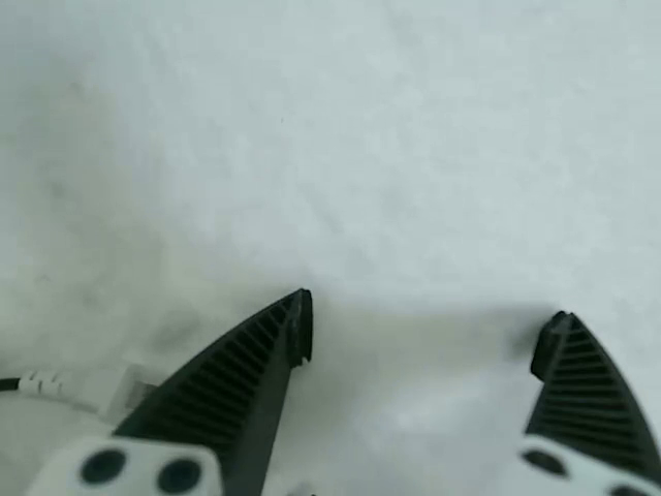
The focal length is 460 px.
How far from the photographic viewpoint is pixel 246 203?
12.1 centimetres

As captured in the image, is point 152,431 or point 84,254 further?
point 84,254

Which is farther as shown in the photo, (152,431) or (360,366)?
(360,366)

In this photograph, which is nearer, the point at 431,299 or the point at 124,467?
the point at 124,467

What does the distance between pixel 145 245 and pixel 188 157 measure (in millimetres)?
27

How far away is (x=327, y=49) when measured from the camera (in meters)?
0.112

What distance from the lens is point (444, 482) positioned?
0.133m

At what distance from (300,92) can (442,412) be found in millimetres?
93

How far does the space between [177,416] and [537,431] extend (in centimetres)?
6.6

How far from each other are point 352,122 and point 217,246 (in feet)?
0.157

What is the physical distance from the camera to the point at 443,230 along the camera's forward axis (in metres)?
0.118

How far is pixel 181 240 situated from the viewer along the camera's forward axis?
0.124 meters

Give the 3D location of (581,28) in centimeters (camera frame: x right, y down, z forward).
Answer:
(5.6, -5.1, 10.7)

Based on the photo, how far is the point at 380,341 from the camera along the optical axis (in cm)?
12.6

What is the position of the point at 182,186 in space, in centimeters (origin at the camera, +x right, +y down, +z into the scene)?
(-4.1, -1.6, 12.1)

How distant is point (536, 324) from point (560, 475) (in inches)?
2.24

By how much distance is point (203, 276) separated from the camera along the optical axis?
126 mm

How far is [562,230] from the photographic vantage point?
11.6 cm

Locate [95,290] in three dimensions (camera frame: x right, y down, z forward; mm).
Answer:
(-67, 12, 129)

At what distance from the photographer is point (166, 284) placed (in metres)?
0.127

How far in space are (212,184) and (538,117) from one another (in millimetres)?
82
